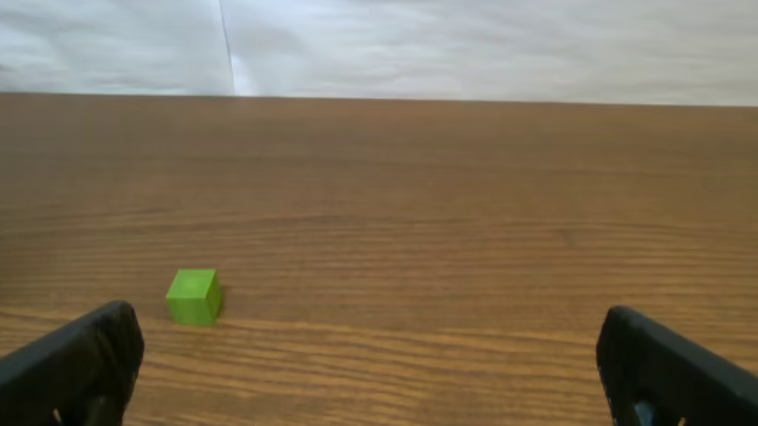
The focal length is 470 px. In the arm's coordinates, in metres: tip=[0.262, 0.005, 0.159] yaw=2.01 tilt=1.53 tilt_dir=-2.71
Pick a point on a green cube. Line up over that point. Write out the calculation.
Green cube: at (195, 295)
Going straight down, the gripper lands: below the image
Error right in the image ~ -0.117 m
Error up in the image ~ 0.156 m
Image right, in the arm's axes = (cos(yaw), sin(yaw)) = (cos(2.01), sin(2.01)) = (-0.425, 0.905)
Image up, in the arm's axes = (-sin(yaw), cos(yaw)) = (-0.905, -0.425)
Move = error right * image right + error up * image up = -0.117 * (-0.425, 0.905) + 0.156 * (-0.905, -0.425) = (-0.091, -0.172) m
Target = tip + move = (0.262, 0.005) + (-0.091, -0.172) = (0.171, -0.167) m
Distance to move = sqrt((-0.091)**2 + (-0.172)**2) = 0.195 m
Already lined up (within 0.02 m)? 0.195 >= 0.02, so no
